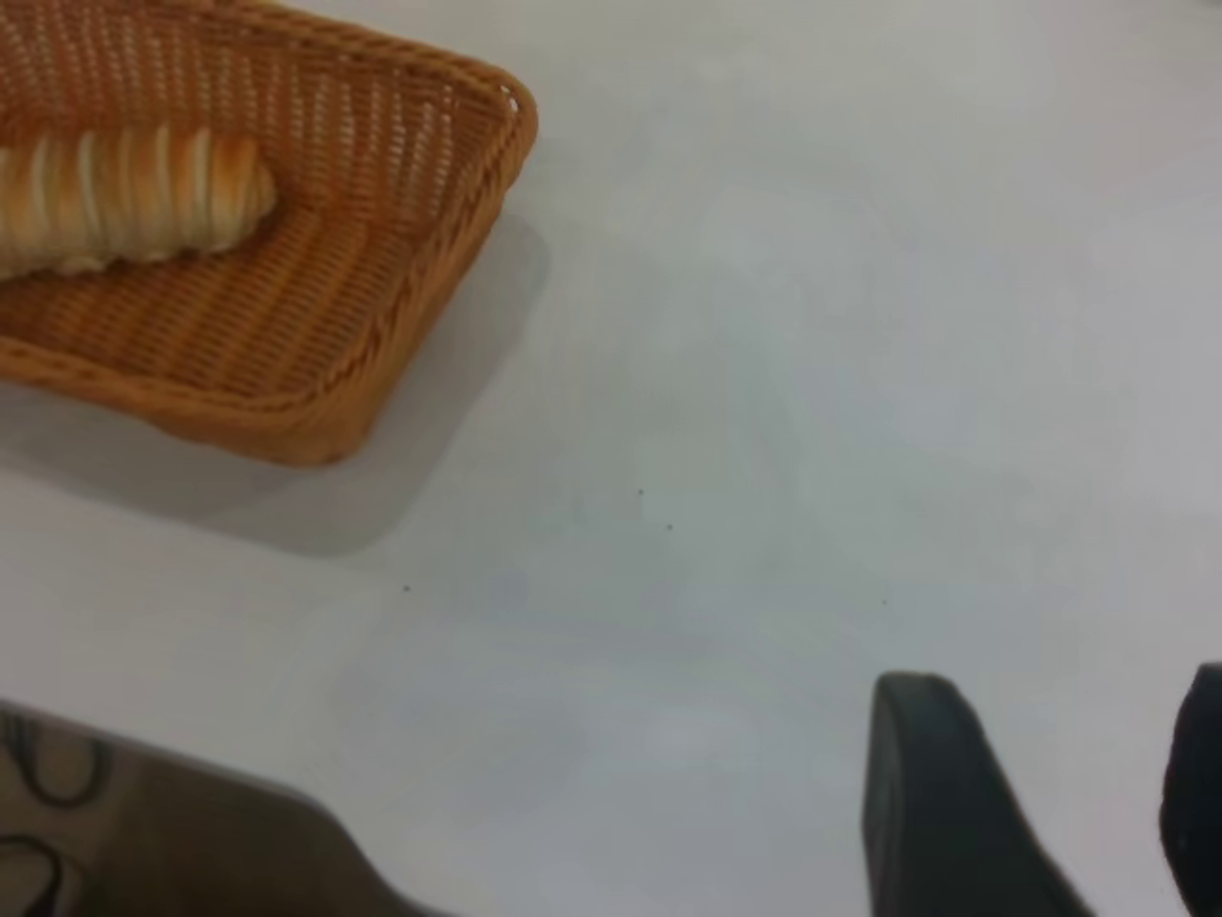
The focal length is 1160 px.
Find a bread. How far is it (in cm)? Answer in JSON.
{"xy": [90, 199], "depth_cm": 47.8}
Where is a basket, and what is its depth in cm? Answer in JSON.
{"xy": [264, 352], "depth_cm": 49.2}
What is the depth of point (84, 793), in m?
1.03
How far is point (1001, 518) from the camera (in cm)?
47.7
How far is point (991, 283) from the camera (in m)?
0.54
